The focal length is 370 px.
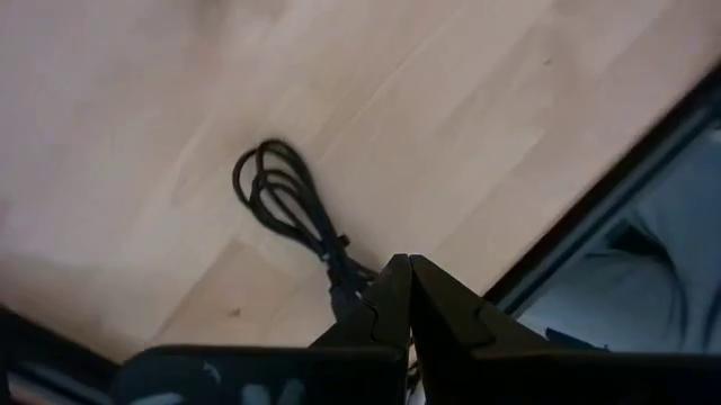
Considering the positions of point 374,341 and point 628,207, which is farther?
point 628,207

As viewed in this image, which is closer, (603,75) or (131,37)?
(131,37)

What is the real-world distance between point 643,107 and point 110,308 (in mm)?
318

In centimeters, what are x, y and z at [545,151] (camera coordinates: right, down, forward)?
(10.2, -3.1, 20.3)

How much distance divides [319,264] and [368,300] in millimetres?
137

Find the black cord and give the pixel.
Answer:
(287, 203)

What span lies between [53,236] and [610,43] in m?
0.304

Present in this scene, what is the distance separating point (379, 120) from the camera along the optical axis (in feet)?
0.612

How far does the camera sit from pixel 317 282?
0.210 m

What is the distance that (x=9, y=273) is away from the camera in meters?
0.186

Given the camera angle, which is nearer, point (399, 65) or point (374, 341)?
point (374, 341)

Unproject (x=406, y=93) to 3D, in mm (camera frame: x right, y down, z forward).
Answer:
(21, -57, 184)

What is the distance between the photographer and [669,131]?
208mm

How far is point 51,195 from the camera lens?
17.7 cm

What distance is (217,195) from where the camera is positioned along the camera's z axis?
0.187 m

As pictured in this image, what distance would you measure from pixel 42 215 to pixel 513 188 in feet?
0.812

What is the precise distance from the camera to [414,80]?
0.599 ft

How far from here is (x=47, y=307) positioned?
194 mm
